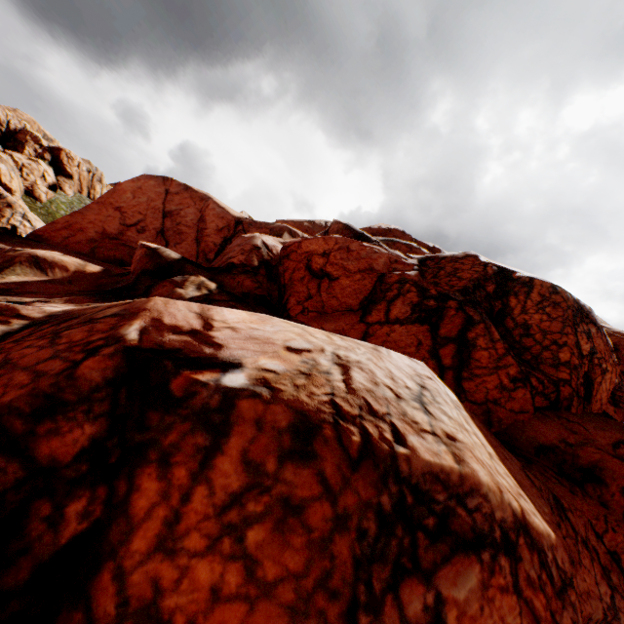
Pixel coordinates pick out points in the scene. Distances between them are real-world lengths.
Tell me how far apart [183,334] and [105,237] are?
2621 centimetres

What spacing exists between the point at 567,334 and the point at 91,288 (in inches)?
894

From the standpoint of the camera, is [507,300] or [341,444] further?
[507,300]

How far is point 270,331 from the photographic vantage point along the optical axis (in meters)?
6.47

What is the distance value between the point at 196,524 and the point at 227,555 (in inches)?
19.5

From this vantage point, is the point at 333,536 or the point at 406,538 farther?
the point at 406,538

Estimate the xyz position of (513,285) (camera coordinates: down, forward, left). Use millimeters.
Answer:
(-1253, 14586, -9412)

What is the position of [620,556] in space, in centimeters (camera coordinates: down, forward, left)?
(673, 859, -850)

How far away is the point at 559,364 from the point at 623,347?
13.3 metres

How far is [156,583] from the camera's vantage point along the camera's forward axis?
3.39 metres

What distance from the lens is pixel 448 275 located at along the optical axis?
1476 cm

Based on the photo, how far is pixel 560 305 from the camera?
14094 millimetres

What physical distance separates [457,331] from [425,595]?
10.6m

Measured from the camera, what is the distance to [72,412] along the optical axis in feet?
13.1

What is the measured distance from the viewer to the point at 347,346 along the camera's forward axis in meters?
6.92

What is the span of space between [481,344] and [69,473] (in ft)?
43.0

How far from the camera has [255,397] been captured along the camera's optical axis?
13.5 ft

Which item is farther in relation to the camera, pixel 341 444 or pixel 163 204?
pixel 163 204

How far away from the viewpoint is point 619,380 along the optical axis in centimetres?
1847

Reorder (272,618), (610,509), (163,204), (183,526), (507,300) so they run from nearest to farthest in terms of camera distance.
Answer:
(272,618) → (183,526) → (610,509) → (507,300) → (163,204)

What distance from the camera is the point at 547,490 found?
7793mm

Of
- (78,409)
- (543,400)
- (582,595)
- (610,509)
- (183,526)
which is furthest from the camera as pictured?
(543,400)

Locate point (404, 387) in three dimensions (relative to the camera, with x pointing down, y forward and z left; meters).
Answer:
(1.49, 6.14, -1.81)
